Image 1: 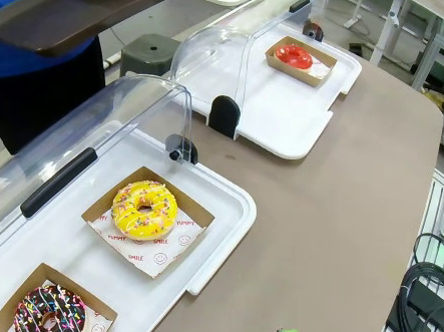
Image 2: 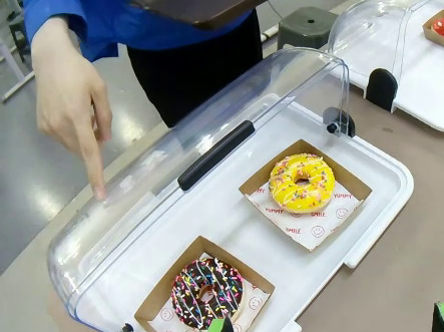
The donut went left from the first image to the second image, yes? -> No
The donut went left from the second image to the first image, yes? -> Yes
